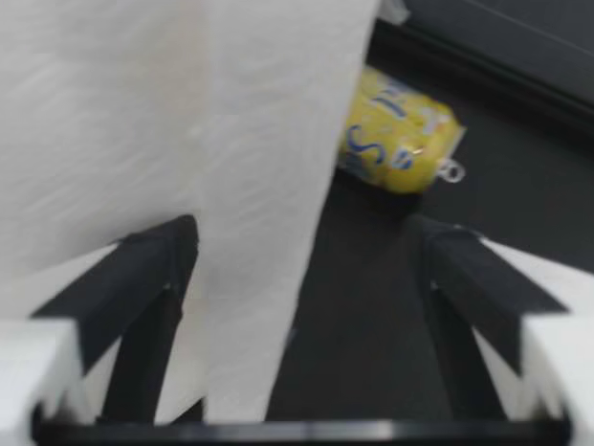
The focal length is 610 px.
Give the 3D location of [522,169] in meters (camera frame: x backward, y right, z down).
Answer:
(-0.472, 0.175, -0.041)

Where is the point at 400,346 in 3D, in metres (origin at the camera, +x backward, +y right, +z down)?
(-0.344, 0.058, 0.070)

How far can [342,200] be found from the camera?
16.47 inches

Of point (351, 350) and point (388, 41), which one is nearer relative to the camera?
point (351, 350)

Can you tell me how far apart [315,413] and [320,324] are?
0.05 m

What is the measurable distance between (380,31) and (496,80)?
0.365 feet

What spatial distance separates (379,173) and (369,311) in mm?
98

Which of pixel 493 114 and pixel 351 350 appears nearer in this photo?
pixel 351 350

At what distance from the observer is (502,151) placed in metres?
0.48

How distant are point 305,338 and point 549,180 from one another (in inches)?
9.85

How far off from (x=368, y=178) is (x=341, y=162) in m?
0.02

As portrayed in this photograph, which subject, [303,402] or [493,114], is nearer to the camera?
[303,402]

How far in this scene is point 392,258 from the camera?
388 millimetres

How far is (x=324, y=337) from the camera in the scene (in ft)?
1.12

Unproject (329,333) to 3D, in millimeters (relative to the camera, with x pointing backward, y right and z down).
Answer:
(-343, 18, 62)

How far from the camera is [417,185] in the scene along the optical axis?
404 millimetres

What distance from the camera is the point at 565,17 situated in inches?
19.46

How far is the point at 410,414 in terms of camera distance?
0.32 meters

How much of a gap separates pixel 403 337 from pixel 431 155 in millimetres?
122

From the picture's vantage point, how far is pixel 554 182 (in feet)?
1.54

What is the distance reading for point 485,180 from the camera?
0.46 meters
